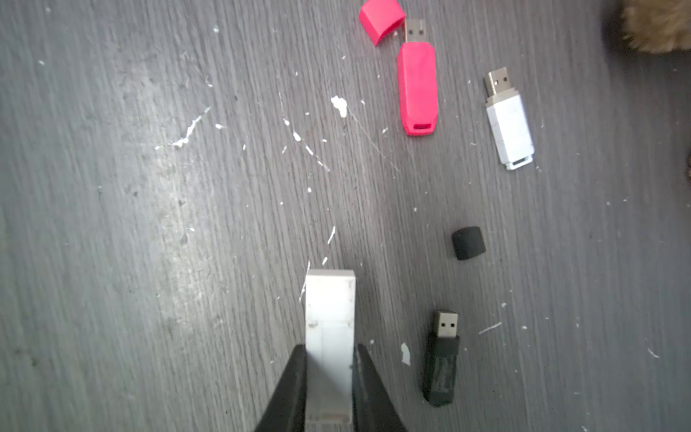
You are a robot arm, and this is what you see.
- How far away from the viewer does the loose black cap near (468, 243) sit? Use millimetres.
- approx. 137mm
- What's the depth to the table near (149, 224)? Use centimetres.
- approx. 11.7cm
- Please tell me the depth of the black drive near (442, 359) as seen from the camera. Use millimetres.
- approx. 134mm
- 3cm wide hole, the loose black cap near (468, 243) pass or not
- yes
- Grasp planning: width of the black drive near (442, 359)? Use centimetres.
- approx. 1.8cm
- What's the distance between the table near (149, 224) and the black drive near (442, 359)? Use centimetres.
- approx. 16.6cm
